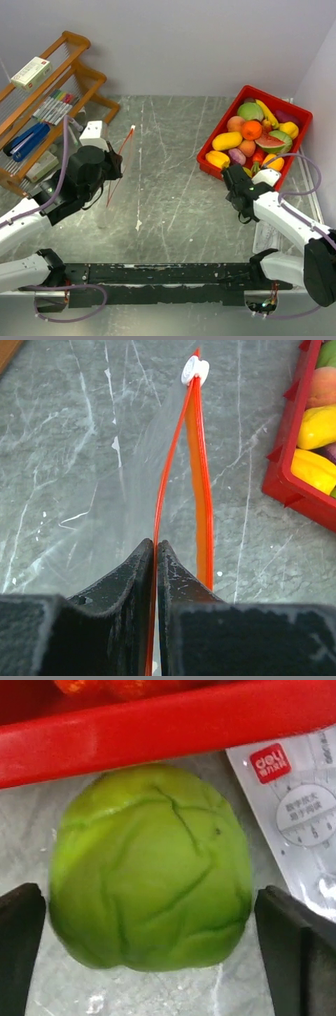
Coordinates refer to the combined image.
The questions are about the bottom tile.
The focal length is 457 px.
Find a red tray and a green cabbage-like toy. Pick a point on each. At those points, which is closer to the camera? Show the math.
Red tray: pixel (26, 759), depth ~ 10.0 cm
Green cabbage-like toy: pixel (150, 867), depth ~ 12.6 cm
Comparison: 10.0 < 12.6
Answer: red tray
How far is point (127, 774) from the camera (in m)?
0.135
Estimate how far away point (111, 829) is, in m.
0.128
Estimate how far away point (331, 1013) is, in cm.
8.3
